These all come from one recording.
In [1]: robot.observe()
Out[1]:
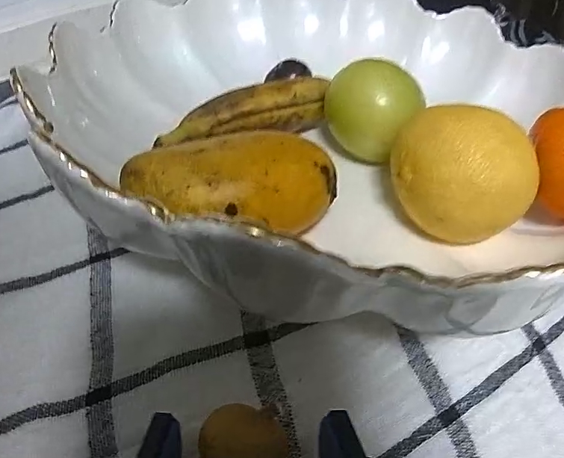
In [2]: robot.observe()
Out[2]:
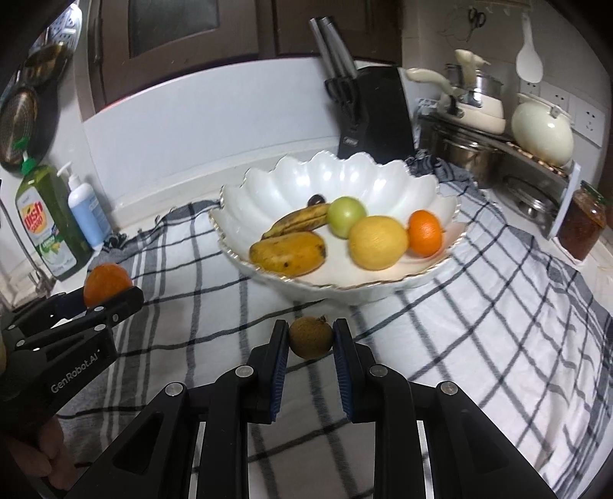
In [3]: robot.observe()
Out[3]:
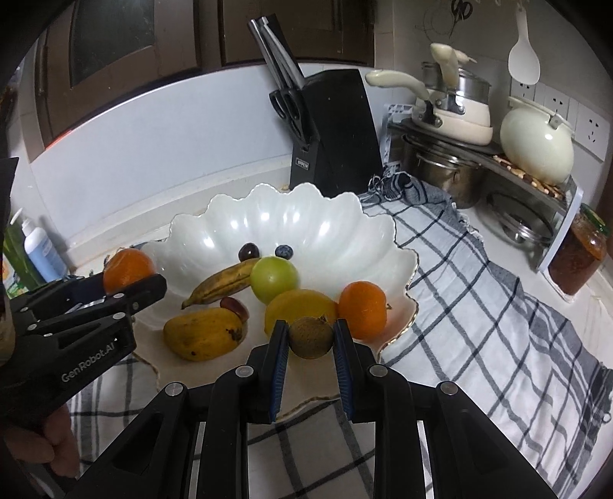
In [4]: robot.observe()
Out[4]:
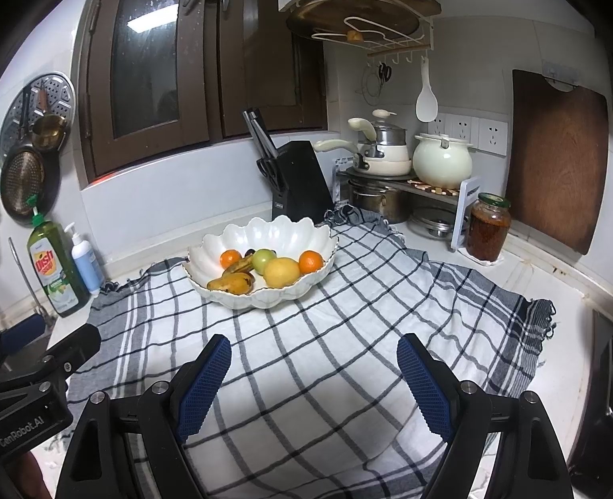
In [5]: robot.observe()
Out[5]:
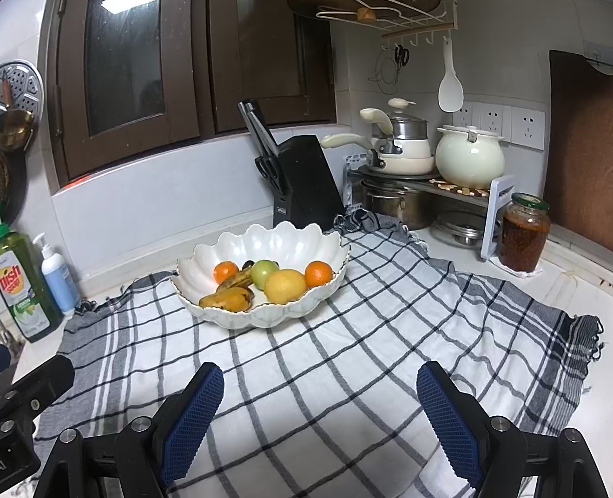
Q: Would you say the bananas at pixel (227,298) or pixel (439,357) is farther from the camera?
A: The bananas at pixel (227,298)
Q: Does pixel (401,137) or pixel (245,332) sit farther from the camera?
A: Pixel (401,137)
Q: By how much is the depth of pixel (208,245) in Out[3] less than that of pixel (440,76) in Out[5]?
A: 0.287 m
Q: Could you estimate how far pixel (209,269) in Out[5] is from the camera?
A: 0.508 m
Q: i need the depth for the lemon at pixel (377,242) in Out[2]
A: 0.215 m
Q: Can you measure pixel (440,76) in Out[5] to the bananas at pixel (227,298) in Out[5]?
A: 0.706 m
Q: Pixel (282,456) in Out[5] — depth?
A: 0.213 m
